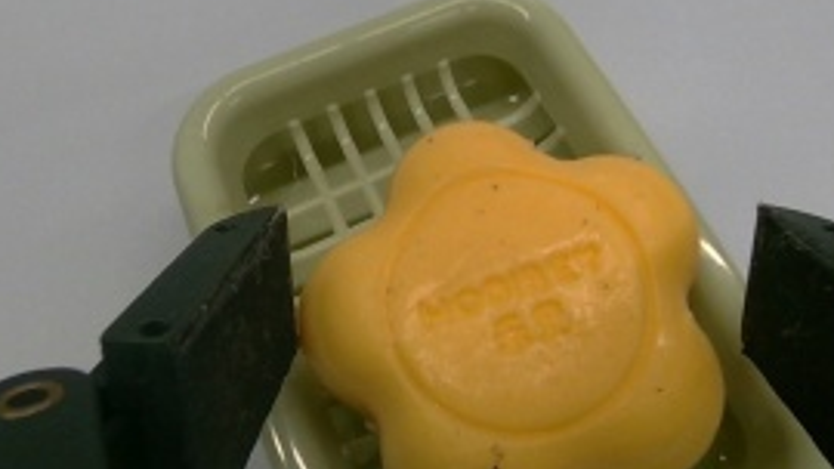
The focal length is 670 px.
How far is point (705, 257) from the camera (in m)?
0.117
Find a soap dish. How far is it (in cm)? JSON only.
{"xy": [301, 131], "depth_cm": 14.3}
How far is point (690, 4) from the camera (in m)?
0.182
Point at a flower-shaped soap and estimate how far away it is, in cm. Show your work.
Location: (505, 337)
Endpoints: (333, 390), (696, 250)
Span in pixels = sqrt((696 - 333)**2 + (390 - 250)**2) = 389 px
Real span ~ 4.9 cm
Depth = focal length * real span / span in pixels = 670 * 4.9 / 389 = 8.4 cm
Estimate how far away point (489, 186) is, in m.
0.086
